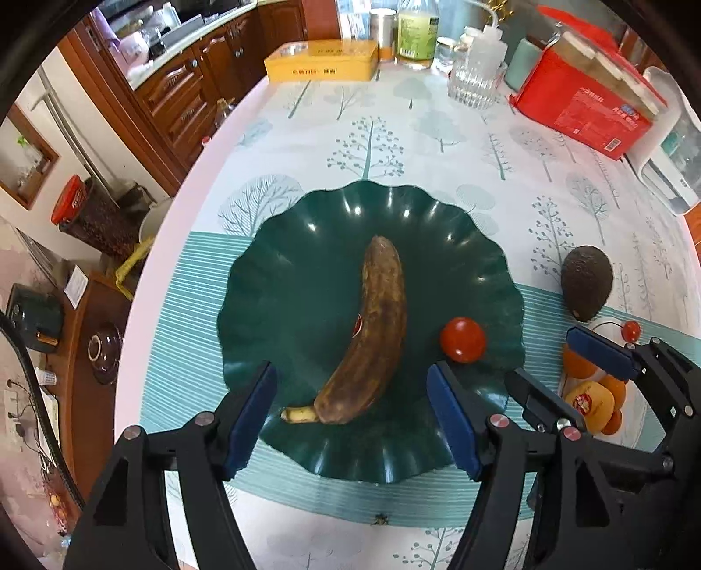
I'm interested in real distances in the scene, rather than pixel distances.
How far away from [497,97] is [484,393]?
47.2cm

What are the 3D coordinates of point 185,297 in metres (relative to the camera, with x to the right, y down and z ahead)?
(-0.162, 0.000, 0.232)

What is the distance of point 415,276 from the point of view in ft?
0.717

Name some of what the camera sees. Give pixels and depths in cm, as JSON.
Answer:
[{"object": "brown banana", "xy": [373, 333], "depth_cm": 17.2}, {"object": "green plate", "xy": [280, 280], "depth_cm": 21.9}]

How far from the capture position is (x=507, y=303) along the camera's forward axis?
19.3 cm

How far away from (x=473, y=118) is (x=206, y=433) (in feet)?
1.439

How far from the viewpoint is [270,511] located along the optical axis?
6.65 inches

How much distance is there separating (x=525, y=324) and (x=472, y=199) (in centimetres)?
13.7

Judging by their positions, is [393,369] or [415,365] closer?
[393,369]

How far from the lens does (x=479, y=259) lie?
209 mm

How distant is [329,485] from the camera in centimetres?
17.7

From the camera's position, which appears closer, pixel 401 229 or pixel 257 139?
pixel 401 229

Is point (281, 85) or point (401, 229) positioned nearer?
point (401, 229)

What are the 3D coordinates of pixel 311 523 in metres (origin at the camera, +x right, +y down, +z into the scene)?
(-0.032, 0.189, 0.165)

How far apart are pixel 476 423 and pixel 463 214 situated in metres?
0.188

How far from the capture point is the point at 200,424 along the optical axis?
2.73 inches

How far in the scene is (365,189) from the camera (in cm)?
22.5

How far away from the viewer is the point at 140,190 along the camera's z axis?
0.903 m
